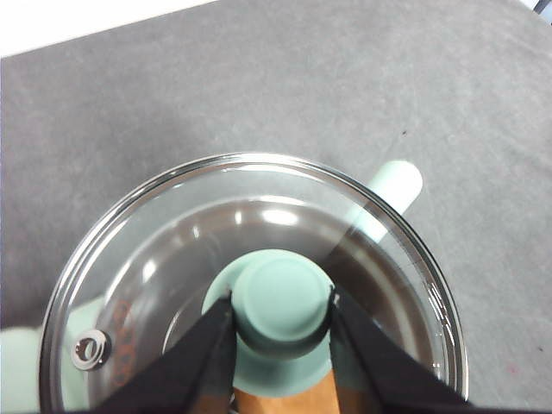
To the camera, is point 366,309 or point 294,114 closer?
point 366,309

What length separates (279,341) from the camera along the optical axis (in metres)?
0.104

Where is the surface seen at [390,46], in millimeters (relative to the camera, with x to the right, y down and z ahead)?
(140, -210, 512)

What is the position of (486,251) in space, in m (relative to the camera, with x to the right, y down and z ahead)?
(0.200, 0.043, 0.386)

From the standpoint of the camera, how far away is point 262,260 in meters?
0.116

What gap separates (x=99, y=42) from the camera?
44.0 centimetres

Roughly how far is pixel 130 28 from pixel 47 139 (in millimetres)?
173

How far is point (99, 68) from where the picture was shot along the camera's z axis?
421 millimetres

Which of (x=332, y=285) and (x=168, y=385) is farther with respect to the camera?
(x=332, y=285)

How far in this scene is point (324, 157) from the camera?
1.350 ft

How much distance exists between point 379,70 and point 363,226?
0.363 meters

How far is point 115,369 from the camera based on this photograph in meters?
0.144

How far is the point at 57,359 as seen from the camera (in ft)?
0.456

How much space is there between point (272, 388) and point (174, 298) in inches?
2.43

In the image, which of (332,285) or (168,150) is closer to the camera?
(332,285)

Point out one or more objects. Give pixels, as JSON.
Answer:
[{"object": "glass", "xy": [258, 216]}, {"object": "orange potato", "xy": [285, 400]}]

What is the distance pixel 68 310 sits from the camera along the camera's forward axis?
14.5cm

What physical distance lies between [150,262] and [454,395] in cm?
12.7
